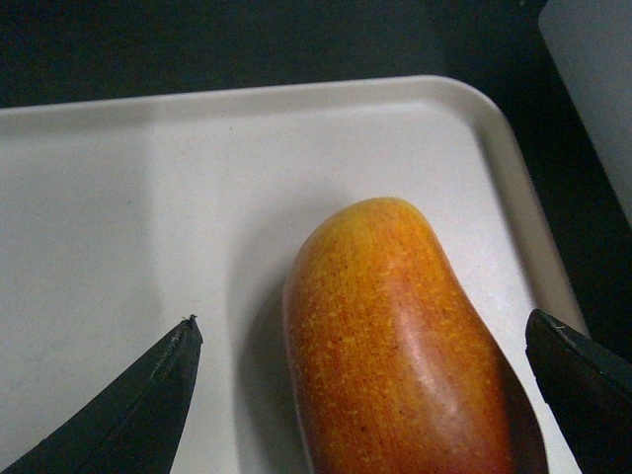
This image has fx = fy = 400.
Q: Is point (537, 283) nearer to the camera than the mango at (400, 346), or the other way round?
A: mango at (400, 346)
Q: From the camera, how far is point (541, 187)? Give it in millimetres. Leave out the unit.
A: 169
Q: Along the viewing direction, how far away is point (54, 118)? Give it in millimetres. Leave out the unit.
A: 160
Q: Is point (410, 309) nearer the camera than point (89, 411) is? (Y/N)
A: N
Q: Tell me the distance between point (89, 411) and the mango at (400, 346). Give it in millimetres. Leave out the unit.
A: 62
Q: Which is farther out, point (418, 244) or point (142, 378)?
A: point (418, 244)
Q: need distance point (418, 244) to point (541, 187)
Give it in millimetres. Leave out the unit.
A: 96
